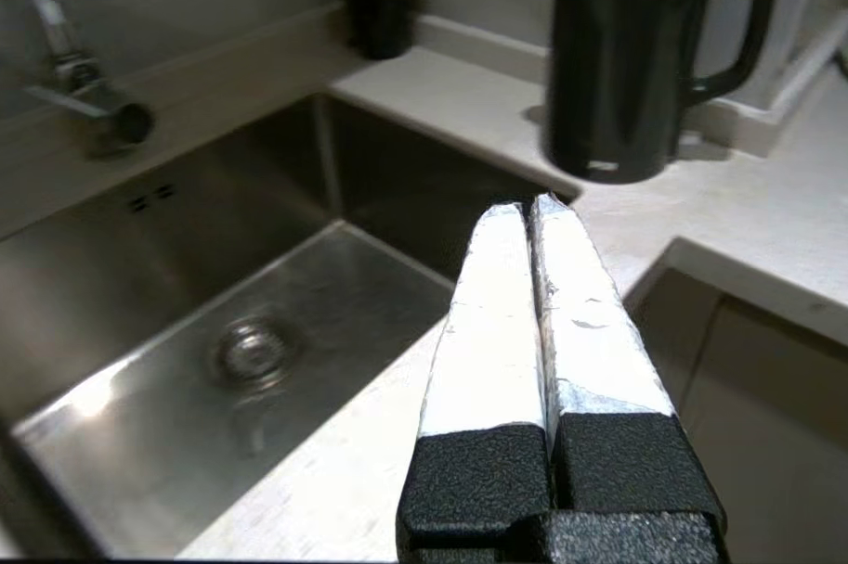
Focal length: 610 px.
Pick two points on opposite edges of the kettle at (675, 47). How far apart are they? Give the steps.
Actual span ≈ 18.8 cm
Opposite edges: (551, 46), (761, 49)
Span in the image = sqrt((761 - 551)^2 + (49 - 46)^2) = 210 px
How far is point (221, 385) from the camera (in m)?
0.682
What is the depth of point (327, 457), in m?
0.393
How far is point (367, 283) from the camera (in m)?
0.812
